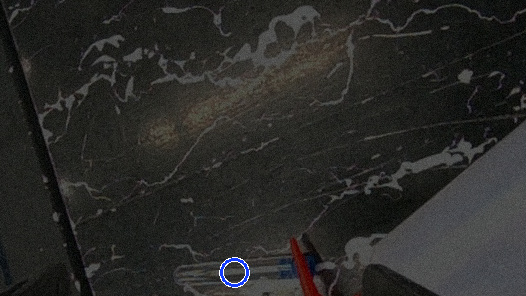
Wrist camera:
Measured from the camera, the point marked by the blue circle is 11.8 inches away.
